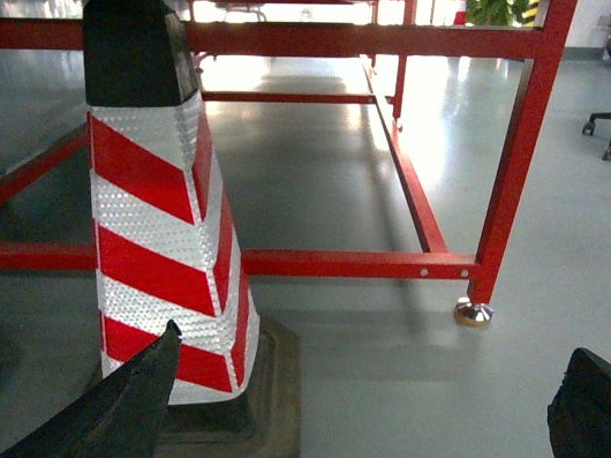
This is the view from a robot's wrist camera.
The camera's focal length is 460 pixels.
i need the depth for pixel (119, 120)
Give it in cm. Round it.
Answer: 50
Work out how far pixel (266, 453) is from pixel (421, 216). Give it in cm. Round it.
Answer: 62
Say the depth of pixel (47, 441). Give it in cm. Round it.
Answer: 7
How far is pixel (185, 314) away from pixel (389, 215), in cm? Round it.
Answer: 87
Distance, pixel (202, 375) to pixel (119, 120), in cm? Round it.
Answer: 35
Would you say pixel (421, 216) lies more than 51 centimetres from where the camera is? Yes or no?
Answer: yes
